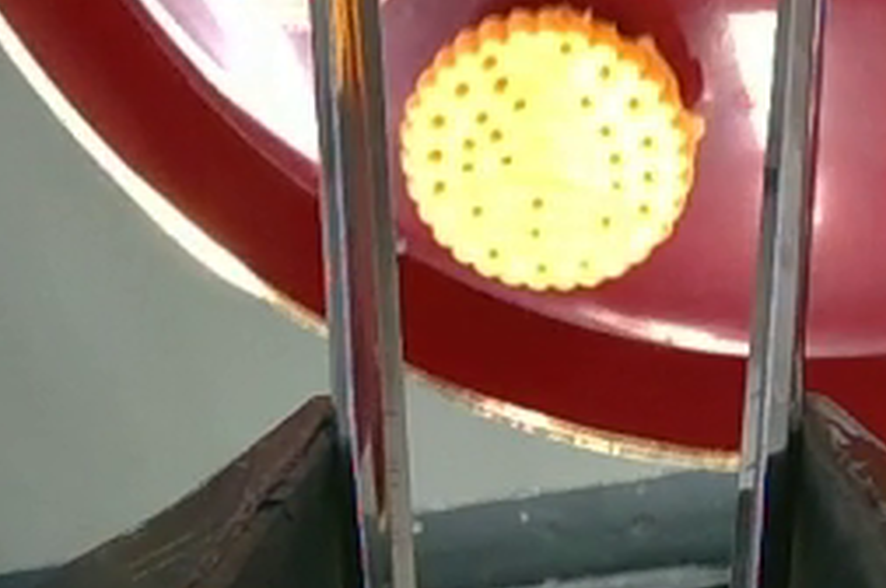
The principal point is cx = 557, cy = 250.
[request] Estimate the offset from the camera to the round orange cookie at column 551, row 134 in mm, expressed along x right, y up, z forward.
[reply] (-1, 19, 223)
